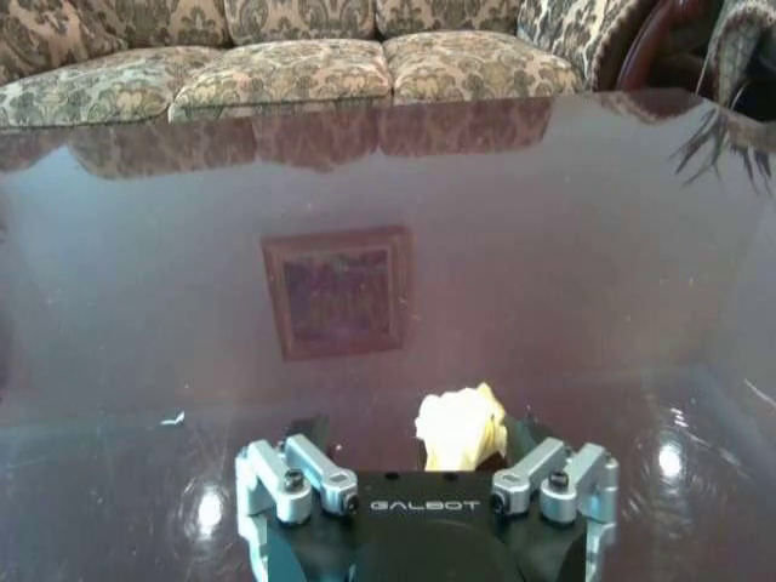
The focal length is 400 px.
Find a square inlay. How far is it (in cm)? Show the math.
Location: (337, 292)
Opposite edges: (272, 299), (409, 287)
Size in pixels = √((409 − 272)² + (299 − 287)²) = 138 px
Real size ≈ 12.2 cm
Depth = focal length × real size / size in pixels = 400 × 12.2 / 138 = 35.4 cm
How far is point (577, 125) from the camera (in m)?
0.60
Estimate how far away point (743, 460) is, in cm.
22.9
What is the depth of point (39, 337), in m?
0.32
